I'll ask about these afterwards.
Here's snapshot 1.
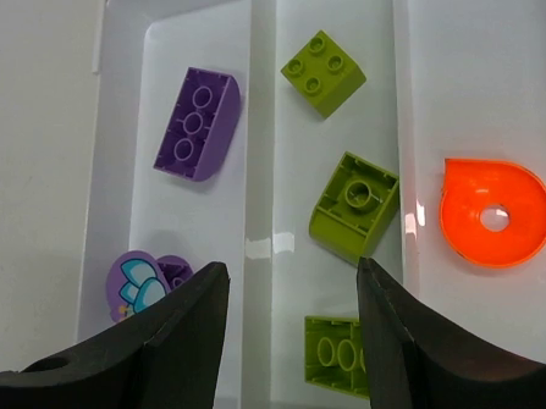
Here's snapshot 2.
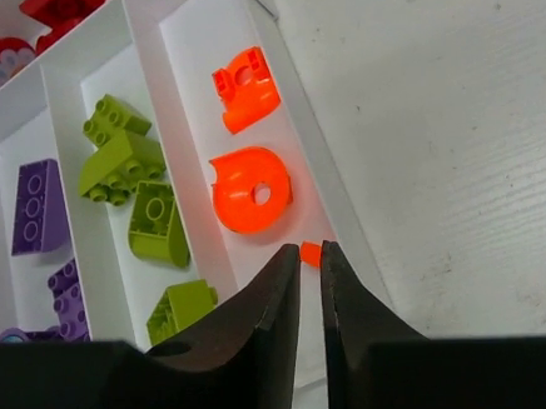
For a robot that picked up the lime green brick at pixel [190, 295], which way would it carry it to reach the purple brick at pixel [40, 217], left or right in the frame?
left
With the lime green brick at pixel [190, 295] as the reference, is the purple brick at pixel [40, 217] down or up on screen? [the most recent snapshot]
up
